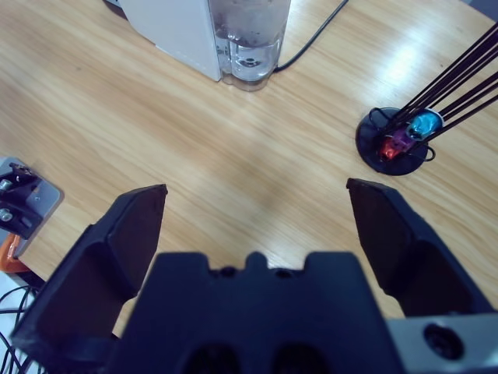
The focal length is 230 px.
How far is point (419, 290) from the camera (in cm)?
7.3
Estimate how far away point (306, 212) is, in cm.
33.8
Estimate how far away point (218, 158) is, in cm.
34.9
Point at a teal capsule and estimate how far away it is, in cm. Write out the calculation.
Location: (428, 122)
Edge pixels: (417, 116), (429, 134)
Apparent size = √((429 - 417)² + (134 - 116)²) = 22 px
Actual size ≈ 2.5 cm
Distance = focal length × actual size / apparent size = 230 × 2.5 / 22 = 26.1 cm
